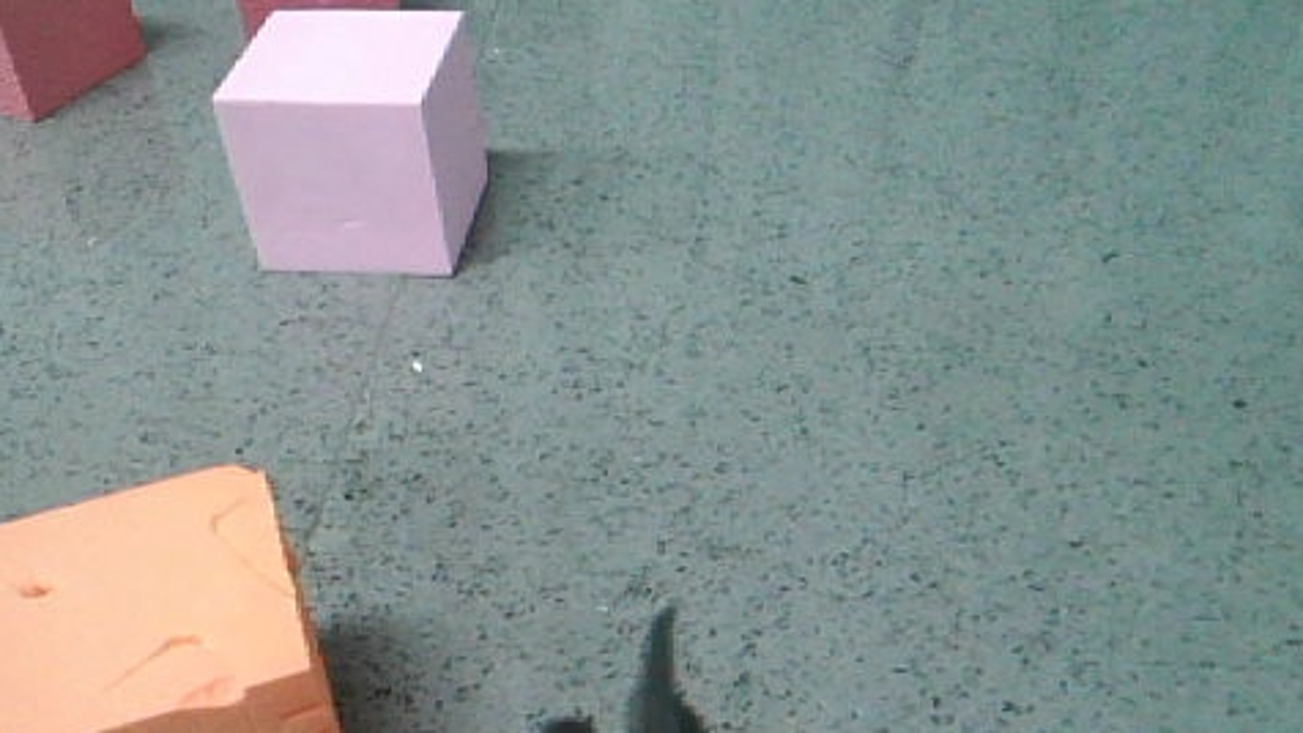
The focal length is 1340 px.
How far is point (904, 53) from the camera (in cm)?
52.0
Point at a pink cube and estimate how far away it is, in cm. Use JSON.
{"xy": [349, 110], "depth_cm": 38.7}
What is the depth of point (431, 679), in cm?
30.5
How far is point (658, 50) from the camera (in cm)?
53.3
